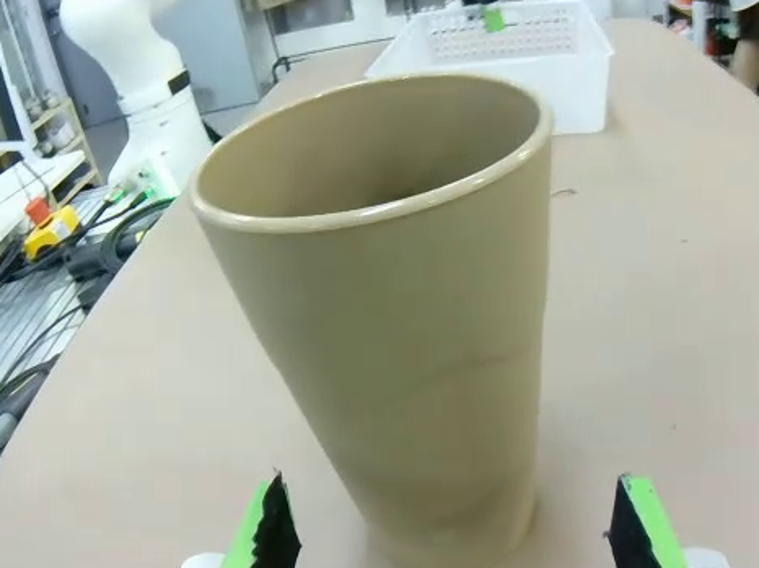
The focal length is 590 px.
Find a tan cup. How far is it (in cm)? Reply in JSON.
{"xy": [373, 217], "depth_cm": 10.1}
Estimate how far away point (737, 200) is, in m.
0.378
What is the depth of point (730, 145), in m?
0.444
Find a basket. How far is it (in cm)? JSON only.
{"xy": [551, 30], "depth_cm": 65.7}
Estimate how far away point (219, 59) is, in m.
3.391
